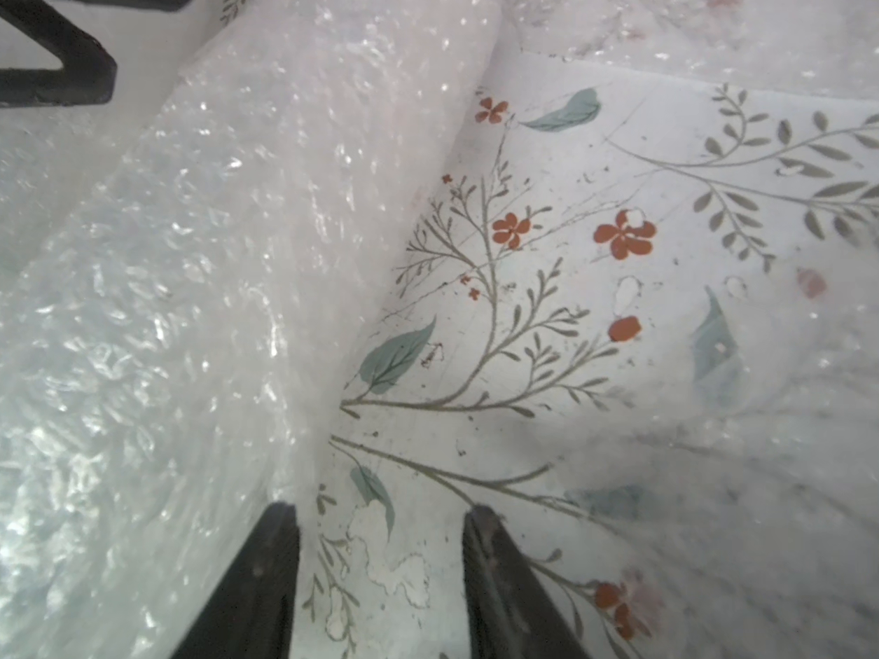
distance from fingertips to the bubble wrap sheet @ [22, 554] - 7.0 cm
